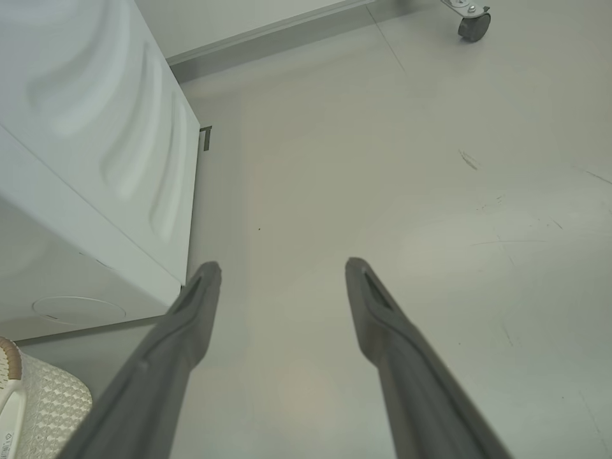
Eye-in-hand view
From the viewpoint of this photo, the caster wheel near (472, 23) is 64.8 cm away.
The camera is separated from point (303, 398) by 36.5 cm.
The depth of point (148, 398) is 6.1 cm.
